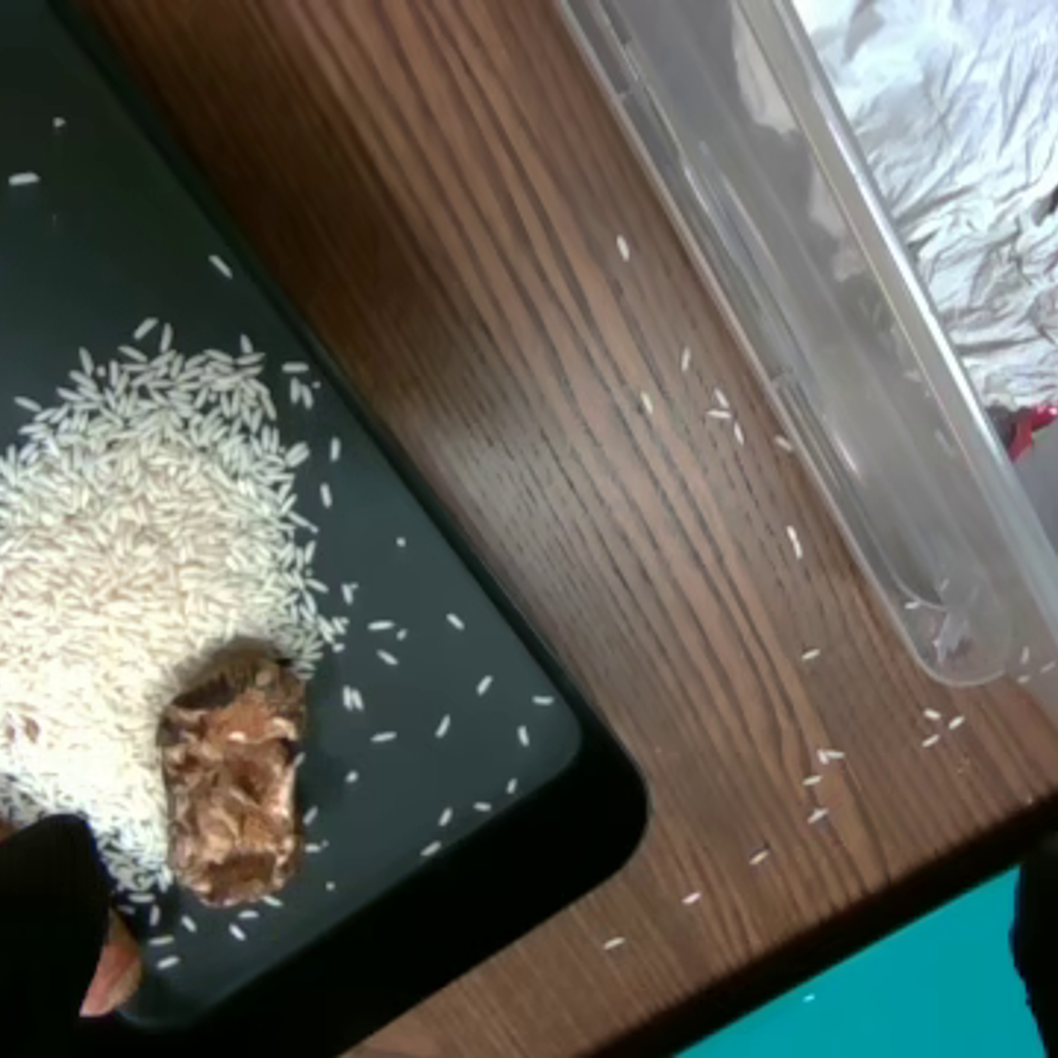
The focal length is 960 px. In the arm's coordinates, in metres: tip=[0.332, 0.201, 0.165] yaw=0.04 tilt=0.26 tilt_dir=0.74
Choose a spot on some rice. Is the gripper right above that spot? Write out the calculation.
Rice: pixel (127, 515)
Where the gripper would land: (434, 477)
Offset right in the image ≈ -0.077 m
Offset up in the image ≈ -0.005 m
Image right, in the arm's axes = (cos(yaw), sin(yaw)) = (cos(0.04), sin(0.04)) = (0.999, 0.040)
Image up, in the arm's axes = (-sin(yaw), cos(yaw)) = (-0.040, 0.999)
Move = offset right · image right + offset up · image up = -0.077 · (0.999, 0.040) + (-0.005) · (-0.040, 0.999) = (-0.077, -0.008) m
Target = tip + move = (0.332, 0.201) + (-0.077, -0.008) = (0.255, 0.193) m
Length of the move = √((-0.077)² + (-0.008)²) = 0.077 m
Lined up (within 0.02 m)? 0.077 ≥ 0.02, so no
